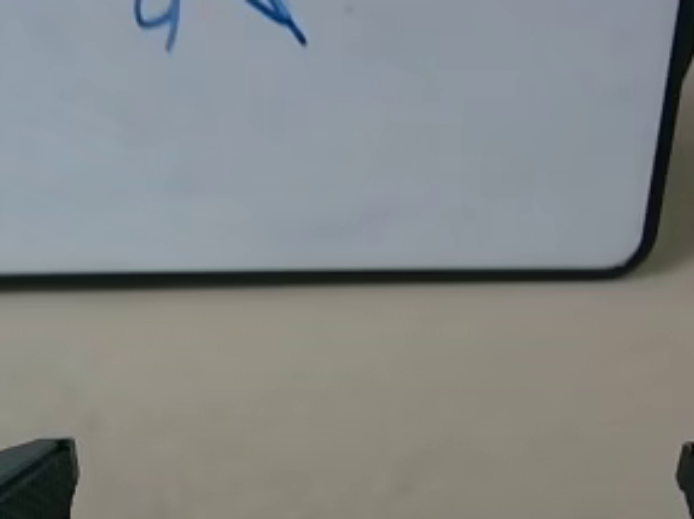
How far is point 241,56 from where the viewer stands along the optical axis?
0.809 feet

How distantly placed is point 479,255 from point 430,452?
68mm

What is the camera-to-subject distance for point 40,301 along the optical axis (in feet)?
0.929

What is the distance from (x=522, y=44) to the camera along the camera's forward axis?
25.0 cm

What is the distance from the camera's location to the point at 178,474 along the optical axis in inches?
8.89

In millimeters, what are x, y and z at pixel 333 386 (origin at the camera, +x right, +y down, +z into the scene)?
(-4, 33, 248)

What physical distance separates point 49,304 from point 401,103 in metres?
0.119

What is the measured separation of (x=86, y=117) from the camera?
0.256 metres

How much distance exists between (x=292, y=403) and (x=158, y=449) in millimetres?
36

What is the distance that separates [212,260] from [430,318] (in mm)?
64

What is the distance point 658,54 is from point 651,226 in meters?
0.048

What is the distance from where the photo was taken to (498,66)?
0.827 ft

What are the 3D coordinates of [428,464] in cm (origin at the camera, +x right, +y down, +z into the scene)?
(1.9, 4.9, 22.5)

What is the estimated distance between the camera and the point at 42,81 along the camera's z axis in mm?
252

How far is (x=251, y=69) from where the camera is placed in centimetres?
24.8

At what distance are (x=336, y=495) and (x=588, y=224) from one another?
10.9 cm

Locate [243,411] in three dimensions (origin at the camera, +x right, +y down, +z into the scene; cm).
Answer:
(-2.6, 3.9, 24.2)

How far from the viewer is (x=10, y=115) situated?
25.7cm
